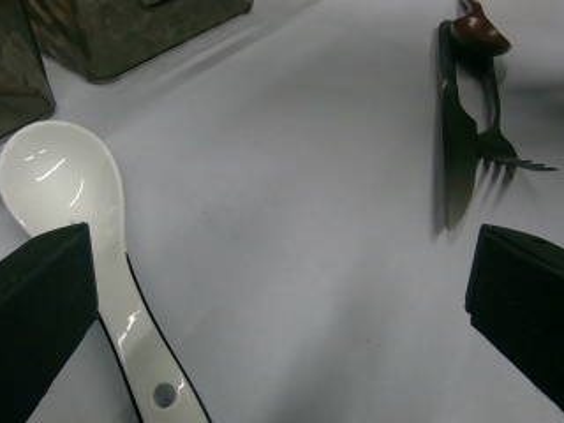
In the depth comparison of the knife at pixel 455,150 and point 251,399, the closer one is point 251,399.
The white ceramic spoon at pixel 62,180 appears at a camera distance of 14.2 centimeters.
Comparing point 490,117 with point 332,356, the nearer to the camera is point 332,356.
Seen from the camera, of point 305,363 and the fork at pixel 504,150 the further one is the fork at pixel 504,150.
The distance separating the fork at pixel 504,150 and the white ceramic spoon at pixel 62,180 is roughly 22.0 centimeters.
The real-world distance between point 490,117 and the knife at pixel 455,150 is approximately 5.6 centimeters.
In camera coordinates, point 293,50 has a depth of 26.0 centimeters.
